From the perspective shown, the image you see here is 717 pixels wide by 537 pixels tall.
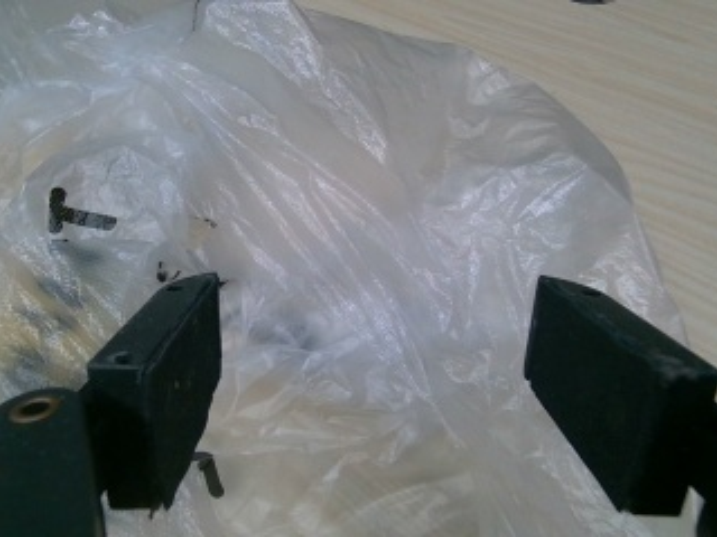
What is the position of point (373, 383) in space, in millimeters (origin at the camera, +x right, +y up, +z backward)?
(5, -41, -172)

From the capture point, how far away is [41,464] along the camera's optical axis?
2.02 inches

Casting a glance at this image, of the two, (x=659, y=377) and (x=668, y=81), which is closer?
(x=659, y=377)

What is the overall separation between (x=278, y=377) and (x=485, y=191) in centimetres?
11.1

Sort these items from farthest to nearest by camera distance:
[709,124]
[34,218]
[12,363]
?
[709,124] > [34,218] > [12,363]

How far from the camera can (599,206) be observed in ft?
0.591

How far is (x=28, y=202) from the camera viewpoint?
0.185 metres

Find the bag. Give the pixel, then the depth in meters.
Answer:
(301, 168), 0.203 meters

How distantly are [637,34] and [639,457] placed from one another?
0.346m

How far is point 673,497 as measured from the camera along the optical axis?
0.234 ft

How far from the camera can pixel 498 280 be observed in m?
0.189

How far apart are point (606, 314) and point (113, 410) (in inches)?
3.03

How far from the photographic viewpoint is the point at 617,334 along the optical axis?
0.076 meters

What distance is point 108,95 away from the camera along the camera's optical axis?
0.707ft

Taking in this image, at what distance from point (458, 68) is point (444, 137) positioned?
46mm

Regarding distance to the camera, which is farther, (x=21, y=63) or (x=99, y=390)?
(x=21, y=63)

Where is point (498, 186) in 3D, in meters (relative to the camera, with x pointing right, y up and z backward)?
(0.056, 0.033, -0.202)

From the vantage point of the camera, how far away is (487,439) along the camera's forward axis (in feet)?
0.540
